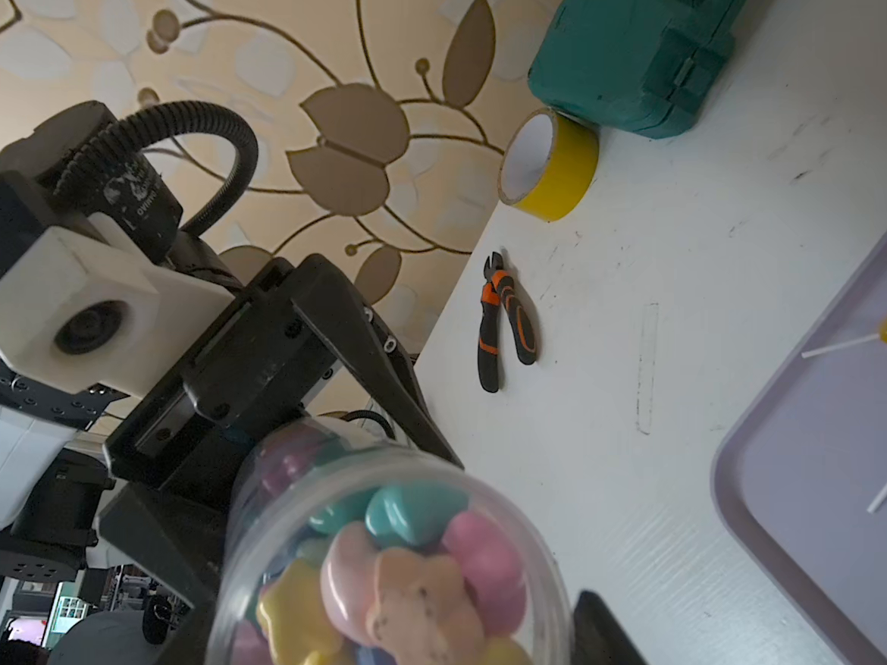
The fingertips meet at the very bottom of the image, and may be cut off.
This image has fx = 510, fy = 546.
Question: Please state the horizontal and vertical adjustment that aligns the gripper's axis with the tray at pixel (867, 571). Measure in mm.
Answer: 218 millimetres to the right, 100 millimetres down.

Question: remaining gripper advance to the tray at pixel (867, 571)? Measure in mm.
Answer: Approx. 100 millimetres.

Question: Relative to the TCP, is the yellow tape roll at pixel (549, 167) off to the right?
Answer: Yep.

